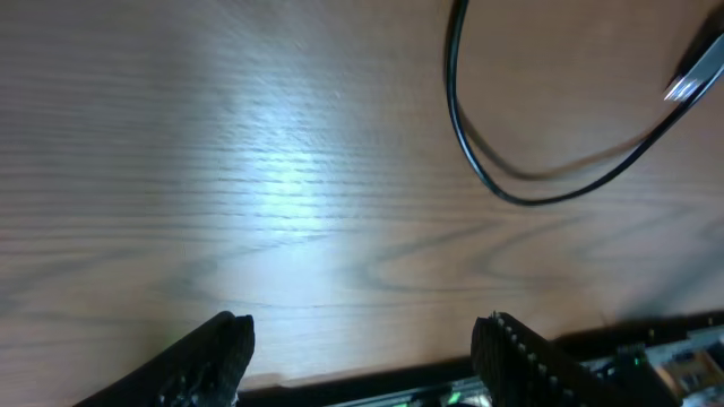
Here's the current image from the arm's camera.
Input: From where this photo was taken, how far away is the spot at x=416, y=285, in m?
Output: The depth is 0.280 m.
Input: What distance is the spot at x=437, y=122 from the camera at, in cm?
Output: 18.8 cm.
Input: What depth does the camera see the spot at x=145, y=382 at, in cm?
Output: The camera is 6.0 cm from the spot at x=145, y=382.
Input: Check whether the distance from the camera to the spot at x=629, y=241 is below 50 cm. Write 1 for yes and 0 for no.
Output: 1
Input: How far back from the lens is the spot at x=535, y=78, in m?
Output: I'd say 0.185 m.
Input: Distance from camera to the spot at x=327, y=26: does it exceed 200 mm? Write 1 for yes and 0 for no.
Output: 0
